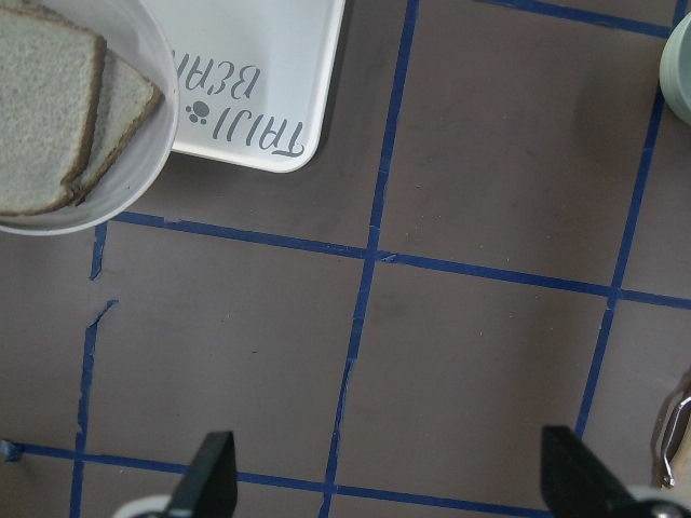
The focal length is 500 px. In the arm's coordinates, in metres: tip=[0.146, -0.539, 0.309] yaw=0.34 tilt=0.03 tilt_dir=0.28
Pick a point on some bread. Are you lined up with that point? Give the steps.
Bread: pixel (51, 59)
Where the gripper would land: (351, 289)
Gap right in the picture ≈ -0.193 m
Gap up in the picture ≈ 0.172 m
Picture right, in the arm's axes = (cos(yaw), sin(yaw)) = (cos(0.34), sin(0.34)) = (0.943, 0.333)
Picture up, in the arm's axes = (-sin(yaw), cos(yaw)) = (-0.333, 0.943)
Move = gap right × picture right + gap up × picture up = -0.193 × (0.943, 0.333) + 0.172 × (-0.333, 0.943) = (-0.239, 0.098) m
New position = tip + move = (0.146, -0.539) + (-0.239, 0.098) = (-0.093, -0.441) m
Distance to move = √((-0.239)² + 0.098²) = 0.258 m
Lined up (within 0.02 m)? 0.258 ≥ 0.02, so no
